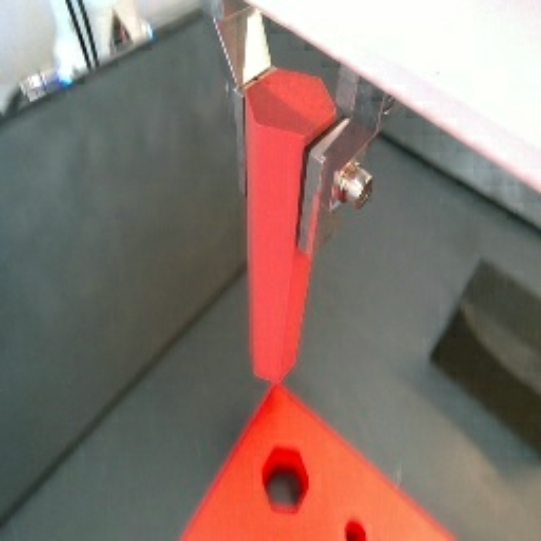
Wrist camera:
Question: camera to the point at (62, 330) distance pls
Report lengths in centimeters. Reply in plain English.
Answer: Seen from the camera, the point at (62, 330) lies at a depth of 30.3 cm.

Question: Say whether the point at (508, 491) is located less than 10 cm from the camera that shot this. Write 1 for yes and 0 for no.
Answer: 0

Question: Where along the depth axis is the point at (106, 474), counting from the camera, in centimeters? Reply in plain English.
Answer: The point at (106, 474) is at a depth of 30.1 cm.

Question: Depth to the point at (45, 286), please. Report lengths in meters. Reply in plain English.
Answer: The range from the camera to the point at (45, 286) is 0.296 m.

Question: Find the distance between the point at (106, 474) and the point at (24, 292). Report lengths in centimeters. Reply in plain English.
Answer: A straight line from the point at (106, 474) to the point at (24, 292) would be 14.3 cm long.

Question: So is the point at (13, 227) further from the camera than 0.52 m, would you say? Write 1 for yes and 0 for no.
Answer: 0

